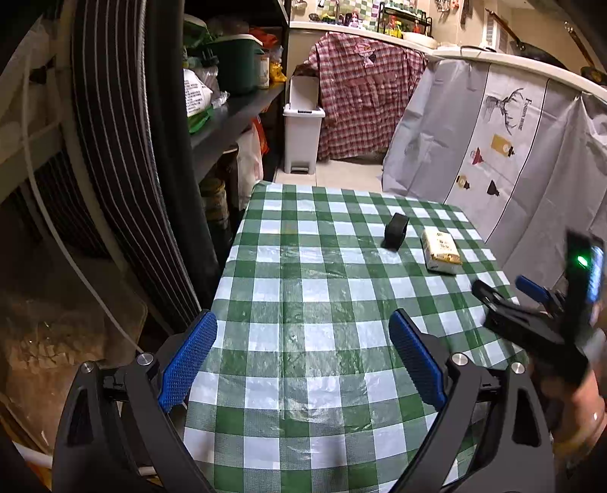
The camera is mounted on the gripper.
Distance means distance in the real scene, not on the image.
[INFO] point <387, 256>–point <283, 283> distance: 16 cm
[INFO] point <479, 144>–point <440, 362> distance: 96 cm
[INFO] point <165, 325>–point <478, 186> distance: 104 cm
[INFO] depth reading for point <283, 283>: 27 cm
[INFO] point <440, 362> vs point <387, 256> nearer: Point <440, 362>
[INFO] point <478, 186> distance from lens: 69 cm
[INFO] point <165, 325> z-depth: 33 cm
